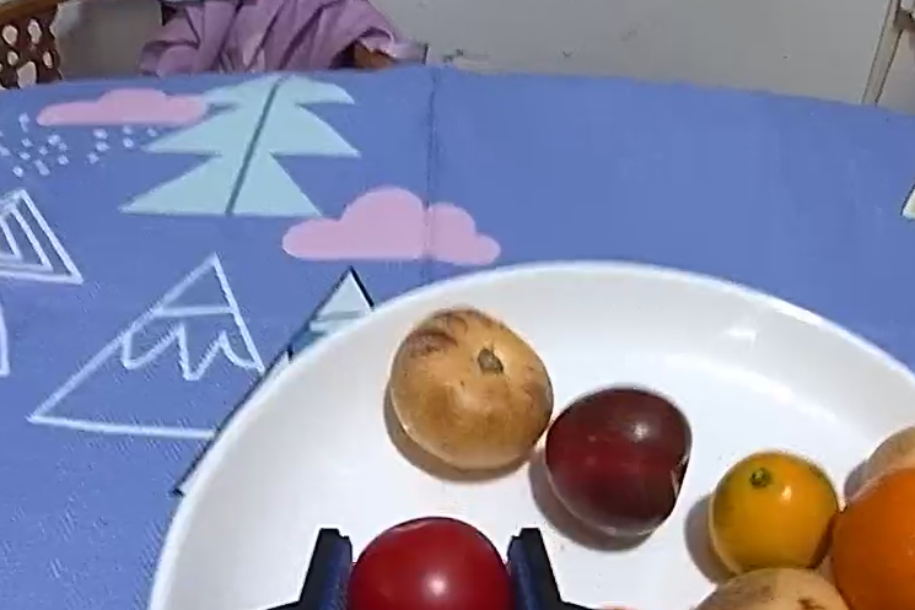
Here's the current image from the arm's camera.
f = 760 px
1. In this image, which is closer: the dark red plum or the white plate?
The dark red plum.
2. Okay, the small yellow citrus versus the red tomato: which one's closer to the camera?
The red tomato.
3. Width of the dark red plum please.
~3.8 centimeters.
